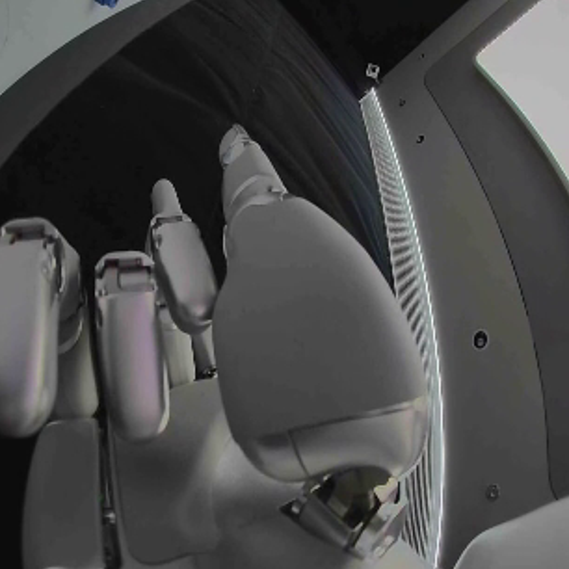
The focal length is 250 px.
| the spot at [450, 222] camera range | 1.61m |
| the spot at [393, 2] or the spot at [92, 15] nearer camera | the spot at [92, 15] |
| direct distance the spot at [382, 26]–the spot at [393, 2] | 0.29m |
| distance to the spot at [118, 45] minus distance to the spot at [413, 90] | -2.08m |
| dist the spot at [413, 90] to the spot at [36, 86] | 3.19m |
